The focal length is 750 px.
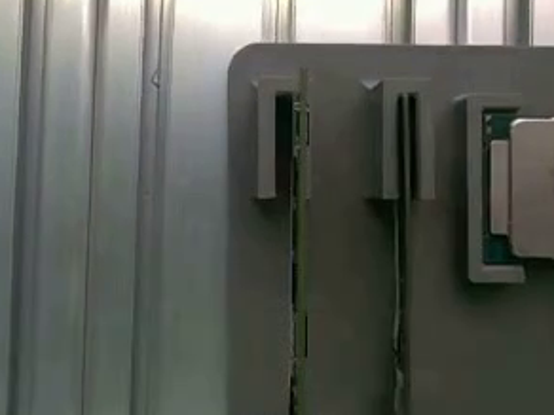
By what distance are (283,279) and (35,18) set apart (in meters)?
0.118

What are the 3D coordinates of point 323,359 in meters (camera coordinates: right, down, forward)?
(0.014, 0.047, 0.238)

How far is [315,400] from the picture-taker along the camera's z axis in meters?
0.238

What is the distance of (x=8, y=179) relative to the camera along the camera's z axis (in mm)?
240

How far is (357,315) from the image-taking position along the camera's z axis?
9.38 inches

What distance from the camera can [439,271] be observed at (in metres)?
0.239

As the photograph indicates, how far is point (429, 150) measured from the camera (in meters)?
0.216

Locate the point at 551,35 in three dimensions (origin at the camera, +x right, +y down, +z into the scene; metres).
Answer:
(0.091, -0.058, 0.248)

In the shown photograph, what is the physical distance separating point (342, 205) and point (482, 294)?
2.08 inches

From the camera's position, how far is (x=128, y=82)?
0.242 meters

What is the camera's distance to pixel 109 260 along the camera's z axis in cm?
24.3

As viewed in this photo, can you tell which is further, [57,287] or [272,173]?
[57,287]

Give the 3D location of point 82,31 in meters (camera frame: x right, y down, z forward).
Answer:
(-0.064, -0.058, 0.241)

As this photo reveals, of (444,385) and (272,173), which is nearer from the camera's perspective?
(272,173)

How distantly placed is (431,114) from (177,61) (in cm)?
8.4

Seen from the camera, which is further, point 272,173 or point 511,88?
point 511,88

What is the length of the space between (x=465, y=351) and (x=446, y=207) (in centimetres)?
4.6

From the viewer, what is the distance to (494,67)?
9.49 inches

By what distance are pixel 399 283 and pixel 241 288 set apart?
0.162 ft

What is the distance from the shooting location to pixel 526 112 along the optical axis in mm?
241

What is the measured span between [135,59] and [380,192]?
9.1 cm
